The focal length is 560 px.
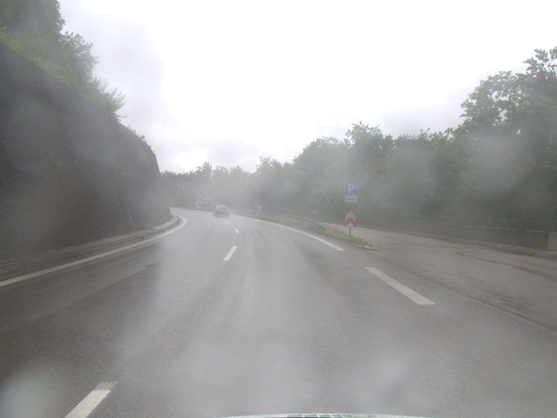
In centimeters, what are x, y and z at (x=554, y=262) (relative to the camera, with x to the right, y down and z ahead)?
(906, 167, 1810)

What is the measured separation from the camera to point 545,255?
20632mm

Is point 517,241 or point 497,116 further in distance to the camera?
point 497,116

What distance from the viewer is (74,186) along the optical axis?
21.4 metres

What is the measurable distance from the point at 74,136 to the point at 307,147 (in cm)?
1029

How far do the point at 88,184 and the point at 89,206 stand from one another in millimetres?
957

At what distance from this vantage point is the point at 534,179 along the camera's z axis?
3392 cm

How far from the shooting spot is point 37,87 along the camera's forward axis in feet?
65.1

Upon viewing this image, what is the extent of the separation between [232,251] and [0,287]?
946cm

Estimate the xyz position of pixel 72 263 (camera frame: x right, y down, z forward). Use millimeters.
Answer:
(-5621, 1423, 15600)

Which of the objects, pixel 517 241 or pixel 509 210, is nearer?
pixel 517 241

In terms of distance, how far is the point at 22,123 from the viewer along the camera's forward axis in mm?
17894

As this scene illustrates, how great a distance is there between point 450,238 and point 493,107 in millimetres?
29605

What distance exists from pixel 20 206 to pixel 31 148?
8.40 feet

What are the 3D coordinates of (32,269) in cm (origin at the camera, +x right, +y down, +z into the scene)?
(-601, 141, 1405)

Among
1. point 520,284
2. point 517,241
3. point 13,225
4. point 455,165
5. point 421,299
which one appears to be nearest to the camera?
point 421,299

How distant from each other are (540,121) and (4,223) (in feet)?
117

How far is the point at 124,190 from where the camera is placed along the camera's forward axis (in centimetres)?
2929

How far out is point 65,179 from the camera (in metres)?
20.6

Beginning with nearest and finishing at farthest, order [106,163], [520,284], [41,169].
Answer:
[520,284] → [41,169] → [106,163]

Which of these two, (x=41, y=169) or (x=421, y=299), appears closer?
(x=421, y=299)

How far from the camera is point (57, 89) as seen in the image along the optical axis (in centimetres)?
2229

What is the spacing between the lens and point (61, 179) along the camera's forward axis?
65.1 ft
